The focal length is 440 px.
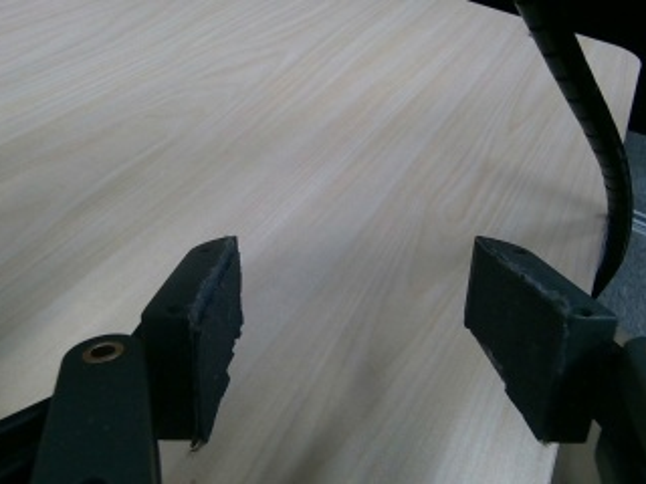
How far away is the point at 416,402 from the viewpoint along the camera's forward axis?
161 mm

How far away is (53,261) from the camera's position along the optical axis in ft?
0.61

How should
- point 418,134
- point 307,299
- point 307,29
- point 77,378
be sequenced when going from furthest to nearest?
point 307,29 > point 418,134 > point 307,299 > point 77,378

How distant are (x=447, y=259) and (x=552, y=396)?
0.445 feet

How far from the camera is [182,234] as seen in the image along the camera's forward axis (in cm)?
20.1

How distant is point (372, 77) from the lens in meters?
0.31

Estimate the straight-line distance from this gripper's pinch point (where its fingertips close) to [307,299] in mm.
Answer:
75

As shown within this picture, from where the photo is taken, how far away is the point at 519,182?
250 mm

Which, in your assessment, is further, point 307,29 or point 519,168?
point 307,29

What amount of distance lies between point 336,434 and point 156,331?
0.332ft

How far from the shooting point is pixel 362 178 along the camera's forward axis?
23.9 cm

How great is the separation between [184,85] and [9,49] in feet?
0.41

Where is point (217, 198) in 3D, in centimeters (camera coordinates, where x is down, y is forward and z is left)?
(-2.2, 21.8, 5.3)

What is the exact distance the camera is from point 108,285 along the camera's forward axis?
18.0 cm

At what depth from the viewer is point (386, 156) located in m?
0.25

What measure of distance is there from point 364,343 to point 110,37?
0.29 metres

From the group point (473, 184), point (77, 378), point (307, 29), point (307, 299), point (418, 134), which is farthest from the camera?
point (307, 29)

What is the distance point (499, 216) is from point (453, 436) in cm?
12.0

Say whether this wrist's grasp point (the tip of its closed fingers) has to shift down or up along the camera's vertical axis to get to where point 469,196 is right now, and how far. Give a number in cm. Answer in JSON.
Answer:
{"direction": "up", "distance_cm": 3.2}

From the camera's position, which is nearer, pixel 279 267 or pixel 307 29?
pixel 279 267

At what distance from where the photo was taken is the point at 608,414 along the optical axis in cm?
6.9

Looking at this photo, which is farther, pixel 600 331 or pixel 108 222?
pixel 108 222

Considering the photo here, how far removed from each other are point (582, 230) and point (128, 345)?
231mm

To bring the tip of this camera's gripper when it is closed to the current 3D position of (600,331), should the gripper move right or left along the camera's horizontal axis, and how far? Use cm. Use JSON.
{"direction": "right", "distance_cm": 3.7}

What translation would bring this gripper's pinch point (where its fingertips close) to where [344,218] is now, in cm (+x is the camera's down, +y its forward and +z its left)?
(-1.9, 10.4, -0.2)

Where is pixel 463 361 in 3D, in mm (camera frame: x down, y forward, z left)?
(47, 173, -55)

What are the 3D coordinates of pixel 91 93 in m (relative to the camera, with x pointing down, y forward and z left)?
(-0.091, 0.266, 0.142)
